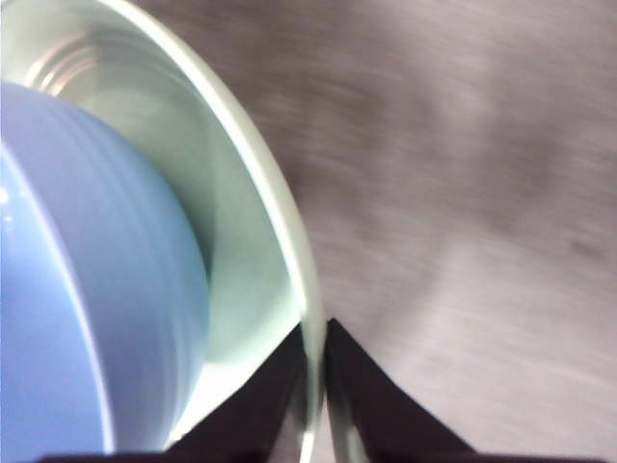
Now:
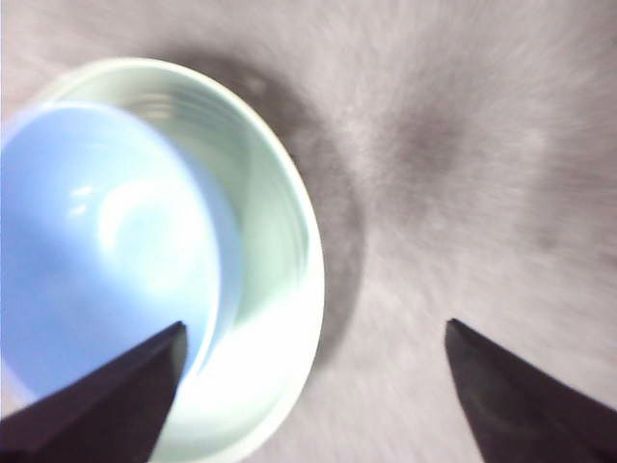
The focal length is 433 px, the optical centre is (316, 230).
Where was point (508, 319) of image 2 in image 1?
[467, 318]
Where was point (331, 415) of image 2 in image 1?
hidden
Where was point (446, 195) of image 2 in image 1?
[392, 179]
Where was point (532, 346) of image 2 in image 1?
[495, 348]
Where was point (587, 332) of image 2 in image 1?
[558, 332]
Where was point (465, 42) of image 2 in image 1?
out of view
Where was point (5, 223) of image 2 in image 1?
out of view
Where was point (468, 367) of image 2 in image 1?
on the gripper
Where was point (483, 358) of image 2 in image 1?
on the gripper
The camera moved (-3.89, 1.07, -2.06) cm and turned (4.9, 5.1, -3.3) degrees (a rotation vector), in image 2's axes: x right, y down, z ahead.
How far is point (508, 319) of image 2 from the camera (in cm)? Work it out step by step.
In image 1: (467, 318)
Lens distortion: small
Corrected for the turn = (467, 318) rotated by (-4.9, -5.1, 3.3) degrees = (421, 362)
Shift in x = 421 − 508 = -87 px
Pixels from centre = 421 − 316 = 105 px
Depth = (focal length × move right − pixels from centre × move ahead) ÷ shift = (433 × (-3.89) − 105 × (-2.06)) ÷ (-87) = (-1684.37 − (-216.3)) ÷ (-87) = -1468.07 ÷ (-87) = 16.9 cm
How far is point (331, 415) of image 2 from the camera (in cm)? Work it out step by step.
In image 1: hidden, so can't triangulate
Depth ≈ 20.1 cm
